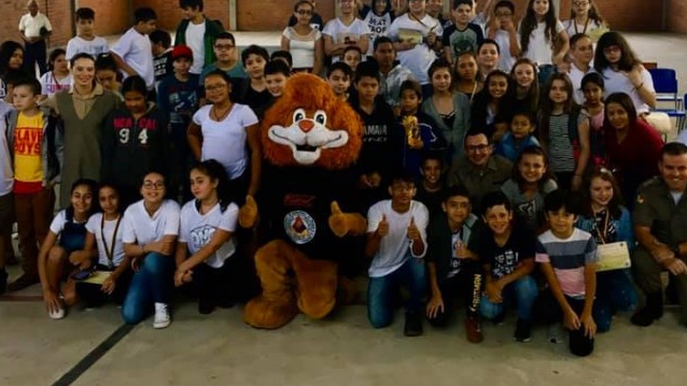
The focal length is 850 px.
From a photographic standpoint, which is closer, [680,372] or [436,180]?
[680,372]

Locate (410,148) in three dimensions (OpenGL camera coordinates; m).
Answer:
(0.40, 0.26, -5.11)

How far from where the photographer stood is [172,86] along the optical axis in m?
5.99

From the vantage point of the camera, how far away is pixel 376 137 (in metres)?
4.91

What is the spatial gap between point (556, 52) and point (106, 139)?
11.5 feet

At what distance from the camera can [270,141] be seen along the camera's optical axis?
4603 millimetres

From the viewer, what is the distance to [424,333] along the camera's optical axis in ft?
14.5

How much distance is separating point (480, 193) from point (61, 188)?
251 centimetres

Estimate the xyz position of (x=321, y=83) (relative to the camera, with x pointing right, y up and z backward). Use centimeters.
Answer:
(-12, 59, -455)

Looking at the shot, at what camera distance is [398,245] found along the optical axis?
4612mm

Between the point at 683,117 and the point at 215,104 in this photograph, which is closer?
the point at 215,104

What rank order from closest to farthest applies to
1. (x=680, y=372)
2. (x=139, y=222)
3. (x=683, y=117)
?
(x=680, y=372) < (x=139, y=222) < (x=683, y=117)

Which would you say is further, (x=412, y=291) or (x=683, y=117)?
(x=683, y=117)

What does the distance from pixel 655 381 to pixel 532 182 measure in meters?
1.25

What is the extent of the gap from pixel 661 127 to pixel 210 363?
12.2 ft

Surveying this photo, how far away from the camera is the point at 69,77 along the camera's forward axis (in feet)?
21.2

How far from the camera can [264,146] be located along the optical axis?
469 centimetres

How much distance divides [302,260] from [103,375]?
122 centimetres

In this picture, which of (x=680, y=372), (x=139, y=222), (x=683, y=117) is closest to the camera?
(x=680, y=372)

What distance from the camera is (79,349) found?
421cm

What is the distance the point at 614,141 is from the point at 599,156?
0.12 m

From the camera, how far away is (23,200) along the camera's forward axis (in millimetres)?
5038

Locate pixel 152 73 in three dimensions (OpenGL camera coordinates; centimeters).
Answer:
(-154, 96, -687)
